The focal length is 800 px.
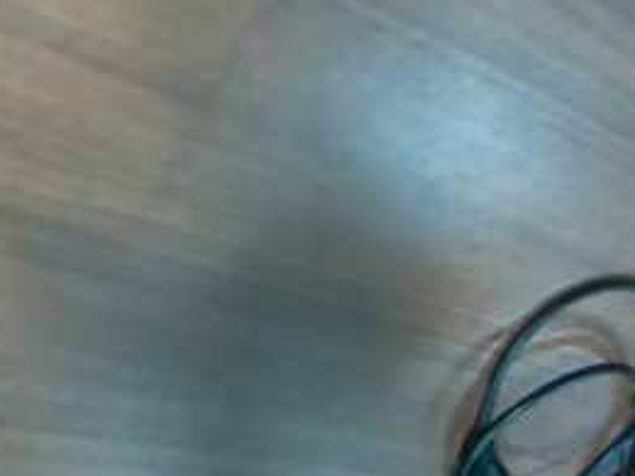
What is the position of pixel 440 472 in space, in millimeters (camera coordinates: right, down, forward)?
(60, 115, 410)

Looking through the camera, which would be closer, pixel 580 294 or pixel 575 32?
pixel 575 32

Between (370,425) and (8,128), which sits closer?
(8,128)

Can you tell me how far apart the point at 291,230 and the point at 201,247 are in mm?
35

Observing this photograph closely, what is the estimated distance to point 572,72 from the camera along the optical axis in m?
0.33

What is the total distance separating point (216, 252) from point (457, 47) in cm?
11.7

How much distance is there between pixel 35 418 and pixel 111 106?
119 mm

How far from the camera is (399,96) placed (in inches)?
11.47

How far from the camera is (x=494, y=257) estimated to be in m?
0.35

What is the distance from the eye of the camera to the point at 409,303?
344 millimetres

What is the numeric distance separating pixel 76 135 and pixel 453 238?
6.53 inches

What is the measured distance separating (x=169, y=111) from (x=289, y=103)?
43 mm

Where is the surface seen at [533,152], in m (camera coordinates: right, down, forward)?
(0.090, -0.036, 0.337)

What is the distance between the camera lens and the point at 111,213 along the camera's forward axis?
259 millimetres

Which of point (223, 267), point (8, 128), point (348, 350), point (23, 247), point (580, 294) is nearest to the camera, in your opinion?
point (8, 128)

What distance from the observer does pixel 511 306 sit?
0.38 metres

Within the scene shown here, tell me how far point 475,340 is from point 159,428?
0.15 metres

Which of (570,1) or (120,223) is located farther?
(570,1)

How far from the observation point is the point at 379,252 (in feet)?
1.06

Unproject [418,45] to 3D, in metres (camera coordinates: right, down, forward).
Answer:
(0.036, -0.070, 0.285)

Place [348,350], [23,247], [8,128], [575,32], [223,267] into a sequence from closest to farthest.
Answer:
[8,128]
[23,247]
[223,267]
[575,32]
[348,350]

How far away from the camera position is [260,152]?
275 mm

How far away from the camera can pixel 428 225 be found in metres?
0.33
